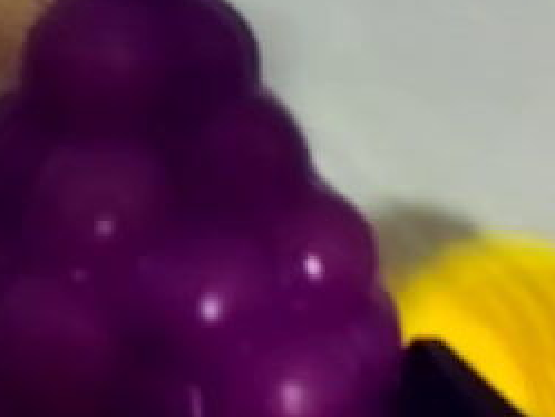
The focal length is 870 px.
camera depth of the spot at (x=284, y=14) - 375 millimeters
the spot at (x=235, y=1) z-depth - 369 millimeters
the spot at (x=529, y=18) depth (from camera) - 414 millimeters
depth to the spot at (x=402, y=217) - 385 millimeters
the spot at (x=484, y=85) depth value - 403 millimeters
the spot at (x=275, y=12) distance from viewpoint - 374 millimeters
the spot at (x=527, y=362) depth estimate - 376 millimeters
